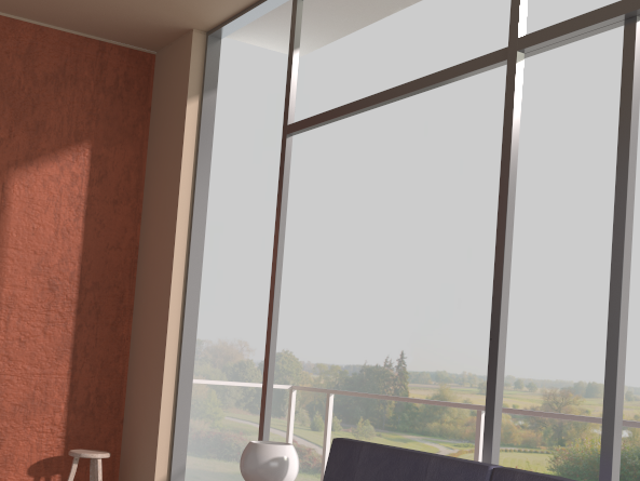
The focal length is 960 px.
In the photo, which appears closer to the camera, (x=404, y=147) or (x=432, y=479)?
(x=432, y=479)

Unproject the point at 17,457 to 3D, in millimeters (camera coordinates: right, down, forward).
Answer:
(-1794, 1286, 5617)

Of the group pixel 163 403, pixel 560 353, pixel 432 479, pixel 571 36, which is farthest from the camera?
pixel 560 353

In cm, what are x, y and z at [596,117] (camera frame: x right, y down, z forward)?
(639, -284, 2235)

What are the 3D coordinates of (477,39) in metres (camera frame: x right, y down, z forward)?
(3.73, -4.73, 22.99)

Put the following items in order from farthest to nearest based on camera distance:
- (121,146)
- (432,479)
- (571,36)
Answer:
(121,146) > (571,36) > (432,479)

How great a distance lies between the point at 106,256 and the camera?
6.01 metres

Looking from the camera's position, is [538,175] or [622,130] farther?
[538,175]

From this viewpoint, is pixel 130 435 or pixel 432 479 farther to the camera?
pixel 130 435

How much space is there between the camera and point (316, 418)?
22.2 metres

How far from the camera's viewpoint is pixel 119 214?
6074 mm

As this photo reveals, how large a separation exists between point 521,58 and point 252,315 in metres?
19.6

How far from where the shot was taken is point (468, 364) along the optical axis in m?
21.9

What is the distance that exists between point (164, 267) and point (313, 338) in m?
16.9

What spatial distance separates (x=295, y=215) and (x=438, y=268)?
3.64m

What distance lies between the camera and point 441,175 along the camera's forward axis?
2263 centimetres

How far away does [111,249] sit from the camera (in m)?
6.03

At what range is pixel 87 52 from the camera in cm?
606

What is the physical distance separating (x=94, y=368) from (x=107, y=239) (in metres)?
0.81

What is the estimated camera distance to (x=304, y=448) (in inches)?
871

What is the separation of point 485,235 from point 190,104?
17180mm

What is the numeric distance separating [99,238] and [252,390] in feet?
55.4

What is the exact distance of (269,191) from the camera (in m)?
23.1
